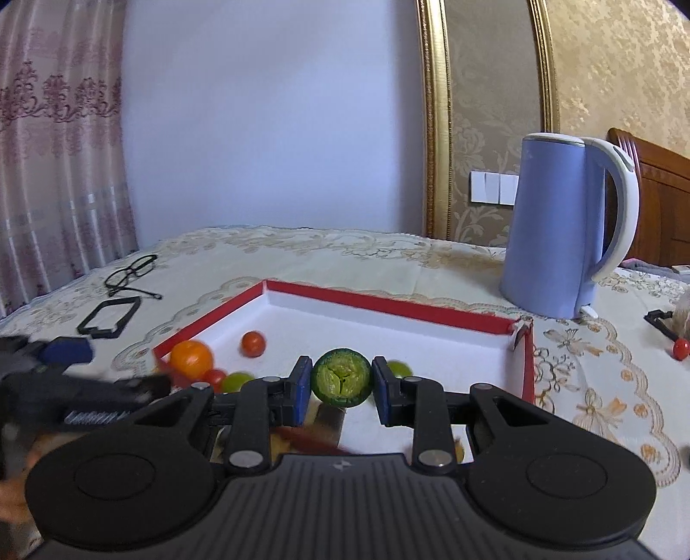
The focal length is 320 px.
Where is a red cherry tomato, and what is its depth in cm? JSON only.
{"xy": [252, 345], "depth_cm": 31.0}
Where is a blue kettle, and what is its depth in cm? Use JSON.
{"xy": [554, 265], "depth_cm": 34.0}
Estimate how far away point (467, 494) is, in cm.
4.6
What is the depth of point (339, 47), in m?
0.836
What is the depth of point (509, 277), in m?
0.413
